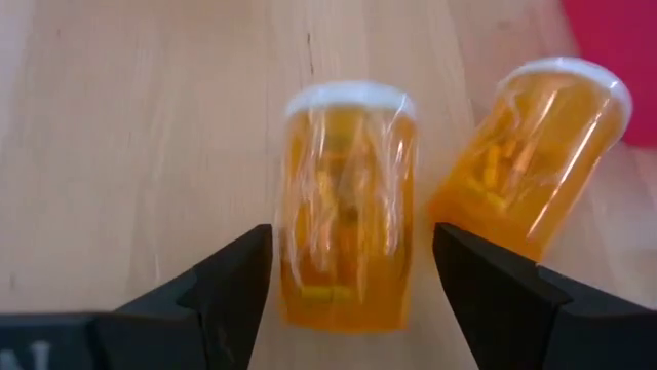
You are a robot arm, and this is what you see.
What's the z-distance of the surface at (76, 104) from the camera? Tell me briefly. Approximately 0.133 metres.
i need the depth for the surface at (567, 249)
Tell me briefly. Depth: 0.140 metres.
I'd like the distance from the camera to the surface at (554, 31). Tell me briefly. Estimated at 0.182 metres.
